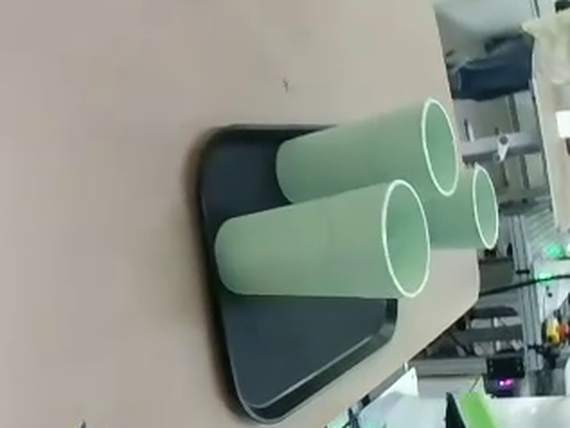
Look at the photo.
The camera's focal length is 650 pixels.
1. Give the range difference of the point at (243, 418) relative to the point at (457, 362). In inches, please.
about -75.1 inches
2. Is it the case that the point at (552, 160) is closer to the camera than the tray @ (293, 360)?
no
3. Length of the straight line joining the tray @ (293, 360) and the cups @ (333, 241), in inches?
about 7.8 inches
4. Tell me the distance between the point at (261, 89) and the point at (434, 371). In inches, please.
about 79.6 inches
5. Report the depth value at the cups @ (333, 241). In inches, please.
about 18.0 inches
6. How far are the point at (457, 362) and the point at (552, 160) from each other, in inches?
about 33.6 inches
